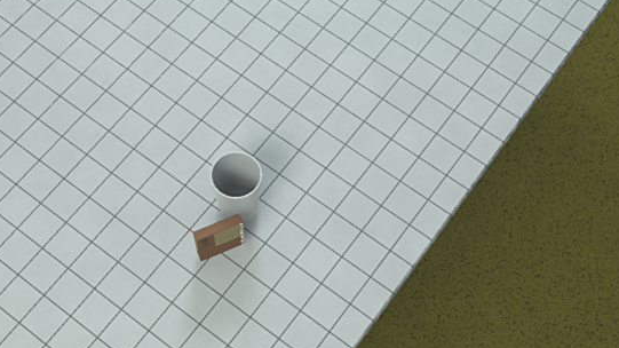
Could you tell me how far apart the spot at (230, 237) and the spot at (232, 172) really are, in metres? 0.073
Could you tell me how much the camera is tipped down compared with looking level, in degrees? 65
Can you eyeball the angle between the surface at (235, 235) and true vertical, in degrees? 0
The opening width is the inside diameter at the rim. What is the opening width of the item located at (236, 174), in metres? 0.049
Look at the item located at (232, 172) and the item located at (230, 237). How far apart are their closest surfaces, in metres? 0.010
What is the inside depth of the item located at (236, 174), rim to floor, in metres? 0.071
